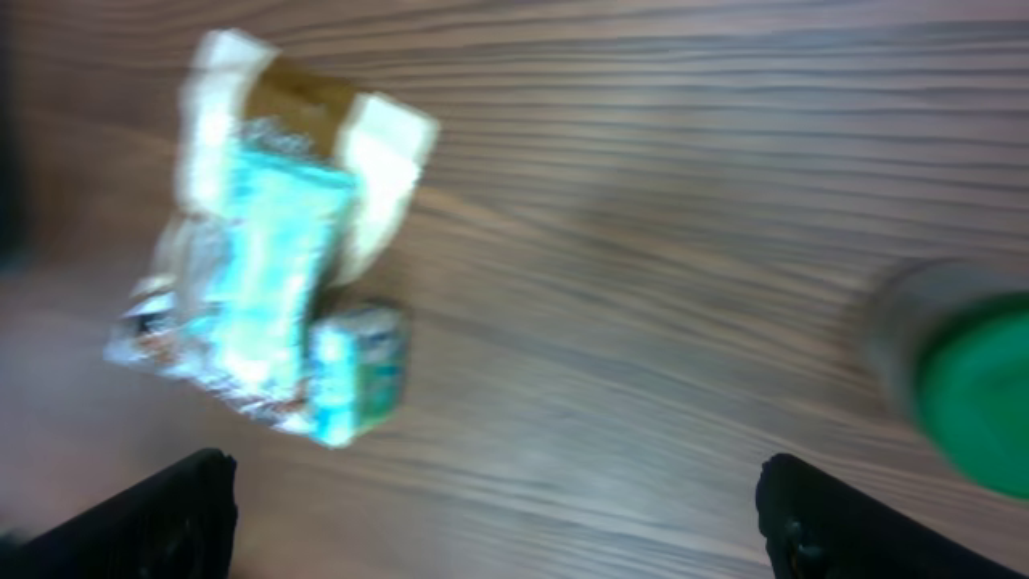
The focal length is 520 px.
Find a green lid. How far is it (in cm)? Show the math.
Position in the image: (973, 377)
Opposite edges: (973, 322), (973, 478)
Span in the image = 478 − 322 = 156 px
Actual span ≈ 5.2 cm
Distance = focal length × actual span / span in the image = 520 × 5.2 / 156 = 17.3 cm
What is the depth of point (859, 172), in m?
0.233
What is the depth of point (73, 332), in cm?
43.6
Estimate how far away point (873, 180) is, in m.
0.232
